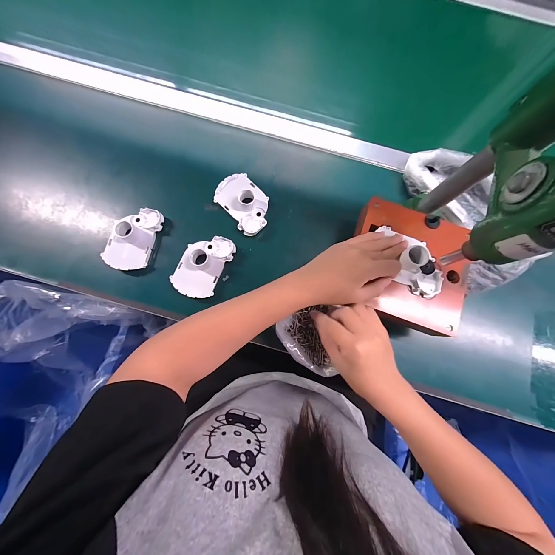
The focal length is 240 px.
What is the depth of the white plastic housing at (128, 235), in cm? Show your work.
Opposite edges: (145, 207), (120, 270)
Physical size: about 10.5 cm
Apparent size = sqrt((145 - 120)^2 + (270 - 207)^2) = 68 px
Depth = focal length * physical size / apparent size = 240 * 10.5 / 68 = 37.1 cm
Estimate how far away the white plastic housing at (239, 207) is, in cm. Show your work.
Opposite edges: (222, 180), (265, 226)
Physical size: about 10.1 cm
Apparent size = sqrt((265 - 222)^2 + (226 - 180)^2) = 63 px
Depth = focal length * physical size / apparent size = 240 * 10.1 / 63 = 38.5 cm
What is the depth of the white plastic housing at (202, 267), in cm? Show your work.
Opposite edges: (218, 236), (185, 296)
Physical size: about 10.3 cm
Apparent size = sqrt((218 - 185)^2 + (296 - 236)^2) = 68 px
Depth = focal length * physical size / apparent size = 240 * 10.3 / 68 = 36.4 cm
